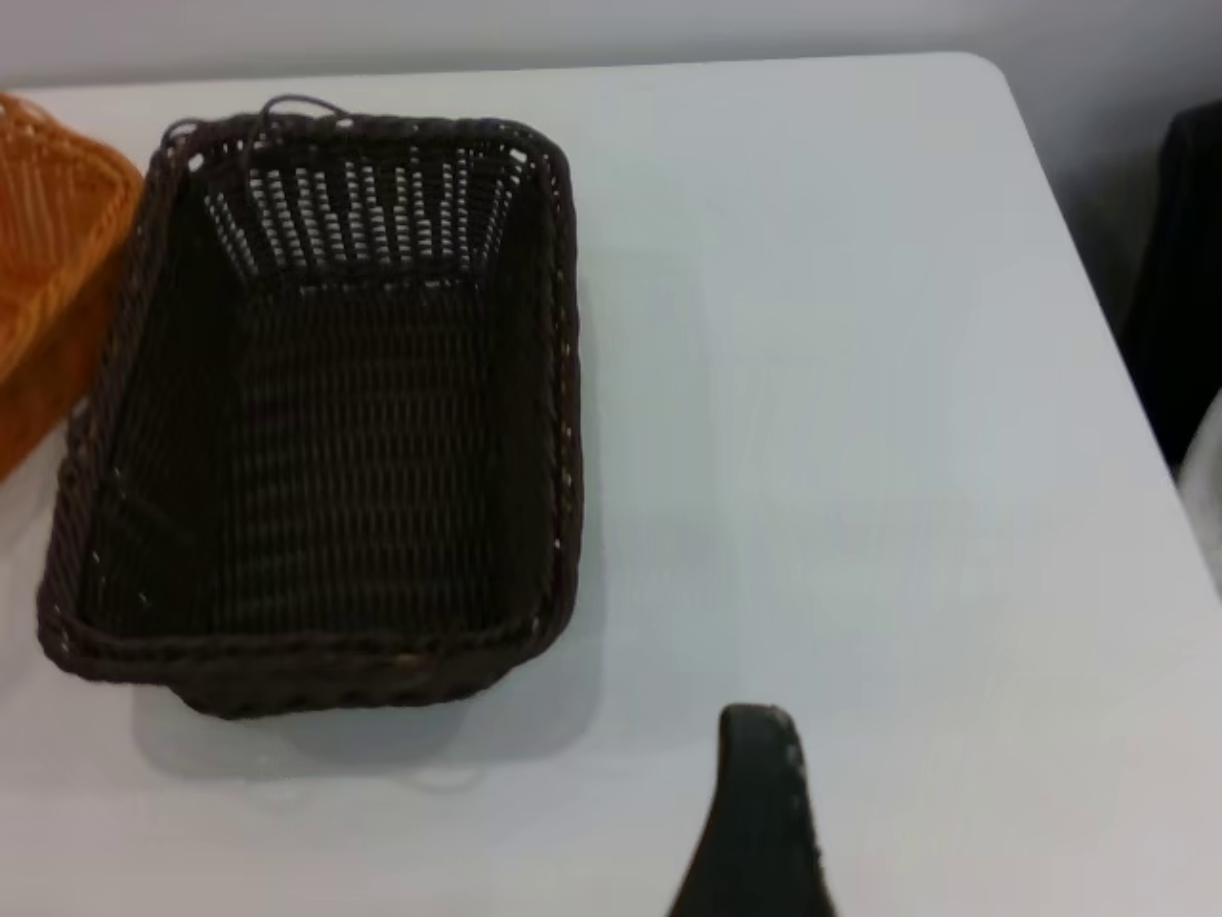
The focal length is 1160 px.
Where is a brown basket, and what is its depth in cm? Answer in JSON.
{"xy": [319, 505], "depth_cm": 54.8}
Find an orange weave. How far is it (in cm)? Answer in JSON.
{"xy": [69, 191], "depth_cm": 62.3}
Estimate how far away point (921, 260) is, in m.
0.633
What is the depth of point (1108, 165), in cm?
87.2
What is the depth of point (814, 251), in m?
0.638
